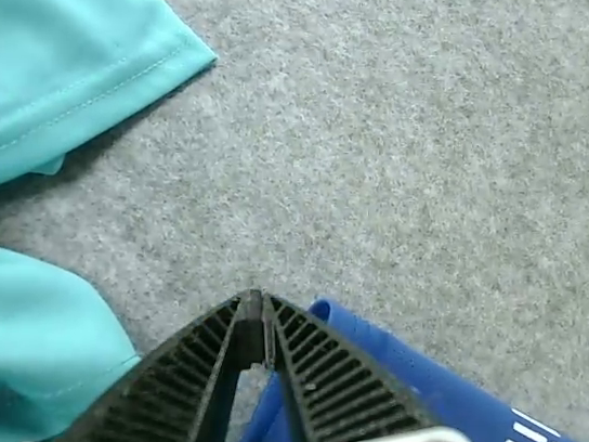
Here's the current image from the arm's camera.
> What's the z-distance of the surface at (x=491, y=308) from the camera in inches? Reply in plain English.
By my estimate, the surface at (x=491, y=308) is 7.3 in from the camera.
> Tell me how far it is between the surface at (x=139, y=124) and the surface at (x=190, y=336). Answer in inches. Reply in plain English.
The vector from the surface at (x=139, y=124) to the surface at (x=190, y=336) has a length of 3.5 in.
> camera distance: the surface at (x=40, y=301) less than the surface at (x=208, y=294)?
yep
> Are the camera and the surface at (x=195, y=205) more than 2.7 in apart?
yep
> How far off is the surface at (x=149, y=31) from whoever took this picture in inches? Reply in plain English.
Along the camera's viewing axis, the surface at (x=149, y=31) is 6.7 in out.
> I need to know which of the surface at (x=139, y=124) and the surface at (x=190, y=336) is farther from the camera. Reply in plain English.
As for the surface at (x=139, y=124) and the surface at (x=190, y=336), the farther away is the surface at (x=139, y=124).
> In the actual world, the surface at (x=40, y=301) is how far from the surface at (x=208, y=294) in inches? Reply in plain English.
The actual distance between the surface at (x=40, y=301) and the surface at (x=208, y=294) is close to 2.0 in.
